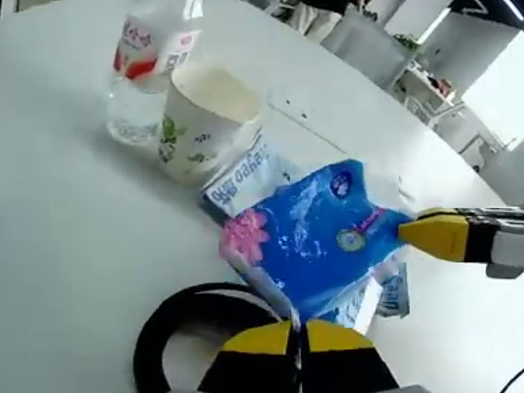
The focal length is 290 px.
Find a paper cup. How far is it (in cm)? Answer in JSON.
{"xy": [210, 116], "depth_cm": 17.8}
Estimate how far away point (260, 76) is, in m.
0.45
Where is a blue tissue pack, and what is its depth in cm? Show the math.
Position in the image: (315, 238)
Edges: (276, 192), (359, 285)
Span in pixels = √((359 − 276)² + (285 − 192)²) = 125 px
Actual span ≈ 7.0 cm
Distance = focal length × actual span ÷ span in pixels = 290 × 7.0 ÷ 125 = 16.2 cm
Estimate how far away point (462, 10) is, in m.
4.36
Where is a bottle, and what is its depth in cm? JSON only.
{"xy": [161, 33], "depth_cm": 15.5}
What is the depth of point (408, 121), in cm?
83.5
